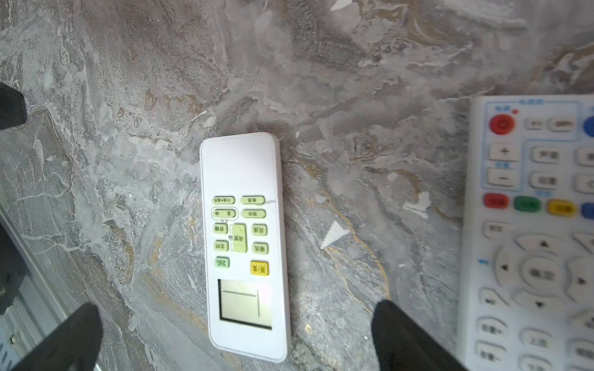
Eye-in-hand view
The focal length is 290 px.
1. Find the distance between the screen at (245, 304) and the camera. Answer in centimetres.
Somewhere near 19.0 cm.
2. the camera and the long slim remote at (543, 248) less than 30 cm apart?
yes
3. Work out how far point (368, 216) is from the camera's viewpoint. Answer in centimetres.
I'd estimate 18.3 cm.
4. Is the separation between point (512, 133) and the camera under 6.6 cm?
no
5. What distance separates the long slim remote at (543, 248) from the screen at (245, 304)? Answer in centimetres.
Straight line: 14.8 cm.
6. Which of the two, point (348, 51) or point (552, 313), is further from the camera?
Farther: point (348, 51)
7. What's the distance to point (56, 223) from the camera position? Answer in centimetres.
Close to 24.8 cm.
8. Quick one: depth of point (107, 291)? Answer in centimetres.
It's roughly 23.6 cm from the lens.
